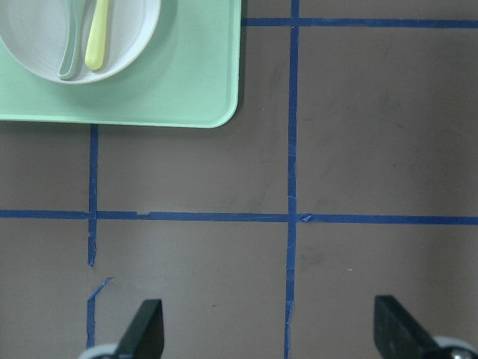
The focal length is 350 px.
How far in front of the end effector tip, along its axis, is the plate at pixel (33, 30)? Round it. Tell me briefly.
Around 28 cm to go.
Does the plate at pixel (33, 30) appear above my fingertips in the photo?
Yes.
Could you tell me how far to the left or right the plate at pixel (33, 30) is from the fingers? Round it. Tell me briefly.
Looks like 26 cm left.
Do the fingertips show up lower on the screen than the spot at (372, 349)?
No.
